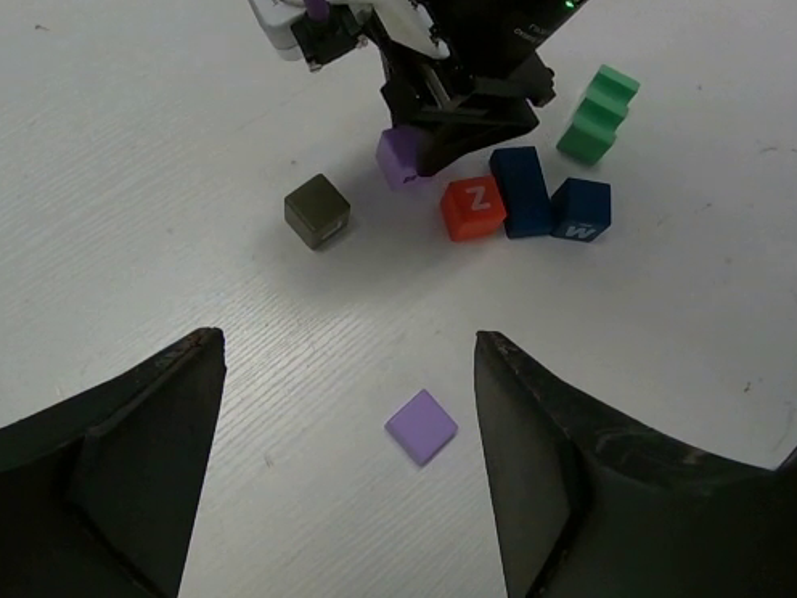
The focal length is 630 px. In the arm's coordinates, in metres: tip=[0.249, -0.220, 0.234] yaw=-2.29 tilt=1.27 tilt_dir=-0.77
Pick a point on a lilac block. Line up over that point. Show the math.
Lilac block: at (421, 426)
Going straight down, the gripper lands at: (304, 449)
Offset right in the picture ~ 0.065 m
Offset up in the picture ~ 0.011 m
Picture right, in the arm's axes = (cos(yaw), sin(yaw)) = (cos(-2.29), sin(-2.29)) = (-0.659, -0.752)
Picture up, in the arm's axes = (-sin(yaw), cos(yaw)) = (0.752, -0.659)
Move = offset right * picture right + offset up * picture up = 0.065 * (-0.659, -0.752) + 0.011 * (0.752, -0.659) = (-0.035, -0.056) m
New position = tip + move = (0.249, -0.220) + (-0.035, -0.056) = (0.214, -0.276) m
Distance to move = sqrt((-0.035)**2 + (-0.056)**2) = 0.066 m
Already lined up (within 0.02 m)? 0.066 >= 0.02, so no
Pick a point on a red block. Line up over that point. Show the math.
Red block: at (471, 203)
Going straight down, the gripper lands at: (304, 449)
Offset right in the picture ~ 0.094 m
Offset up in the picture ~ 0.143 m
Picture right, in the arm's axes = (cos(yaw), sin(yaw)) = (cos(-2.29), sin(-2.29)) = (-0.659, -0.752)
Picture up, in the arm's axes = (-sin(yaw), cos(yaw)) = (0.752, -0.659)
Move = offset right * picture right + offset up * picture up = 0.094 * (-0.659, -0.752) + 0.143 * (0.752, -0.659) = (0.046, -0.165) m
New position = tip + move = (0.249, -0.220) + (0.046, -0.165) = (0.295, -0.385) m
Distance to move = sqrt(0.046**2 + (-0.165)**2) = 0.171 m
Already lined up (within 0.02 m)? 0.171 >= 0.02, so no
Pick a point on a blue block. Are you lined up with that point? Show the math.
Blue block: at (518, 174)
Going straight down, the gripper lands at: (304, 449)
Offset right in the picture ~ 0.132 m
Offset up in the picture ~ 0.174 m
Picture right, in the arm's axes = (cos(yaw), sin(yaw)) = (cos(-2.29), sin(-2.29)) = (-0.659, -0.752)
Picture up, in the arm's axes = (-sin(yaw), cos(yaw)) = (0.752, -0.659)
Move = offset right * picture right + offset up * picture up = 0.132 * (-0.659, -0.752) + 0.174 * (0.752, -0.659) = (0.044, -0.214) m
New position = tip + move = (0.249, -0.220) + (0.044, -0.214) = (0.293, -0.434) m
Distance to move = sqrt(0.044**2 + (-0.214)**2) = 0.218 m
Lined up (within 0.02 m)? 0.218 >= 0.02, so no
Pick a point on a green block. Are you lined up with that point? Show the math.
Green block: at (585, 142)
Going straight down, the gripper lands at: (304, 449)
Offset right in the picture ~ 0.179 m
Offset up in the picture ~ 0.198 m
Picture right, in the arm's axes = (cos(yaw), sin(yaw)) = (cos(-2.29), sin(-2.29)) = (-0.659, -0.752)
Picture up, in the arm's axes = (-sin(yaw), cos(yaw)) = (0.752, -0.659)
Move = offset right * picture right + offset up * picture up = 0.179 * (-0.659, -0.752) + 0.198 * (0.752, -0.659) = (0.031, -0.265) m
New position = tip + move = (0.249, -0.220) + (0.031, -0.265) = (0.280, -0.485) m
Distance to move = sqrt(0.031**2 + (-0.265)**2) = 0.267 m
Lined up (within 0.02 m)? 0.267 >= 0.02, so no
